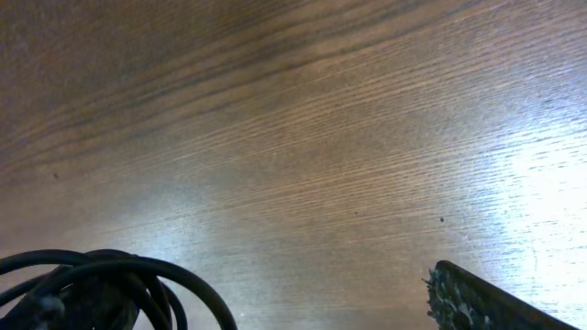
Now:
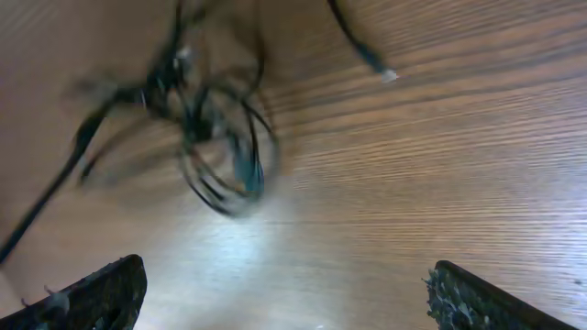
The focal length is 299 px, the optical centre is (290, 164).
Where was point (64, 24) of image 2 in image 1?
out of view
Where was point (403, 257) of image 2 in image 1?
[300, 228]
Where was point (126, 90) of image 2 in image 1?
out of view
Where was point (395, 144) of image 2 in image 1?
[271, 116]
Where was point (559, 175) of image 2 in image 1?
[412, 125]
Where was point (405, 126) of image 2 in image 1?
[276, 96]
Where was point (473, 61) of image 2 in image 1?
[323, 25]
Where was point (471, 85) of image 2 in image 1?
[326, 49]
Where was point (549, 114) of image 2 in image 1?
[394, 69]
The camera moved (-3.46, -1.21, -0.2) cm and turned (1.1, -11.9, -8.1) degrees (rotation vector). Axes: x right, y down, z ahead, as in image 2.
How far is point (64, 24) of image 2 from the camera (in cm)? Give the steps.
Match in image 1: out of view, so can't triangulate
Estimated depth ≈ 29.3 cm
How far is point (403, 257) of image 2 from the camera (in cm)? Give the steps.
Match in image 1: (300, 228)
Lens distortion: small
Without the rotation = (300, 228) rotated by (-1.1, 11.9, 8.1) degrees = (354, 241)
Shift in x = 354 − 403 = -49 px
Pixels from centre = 354 − 290 = 64 px
Depth = (focal length × move right − pixels from centre × move ahead) / shift = (299 × (-3.46) − 64 × (-0.2)) / (-49) = (-1034.54 − (-12.8)) / (-49) = -1021.74 / (-49) = 20.9 cm
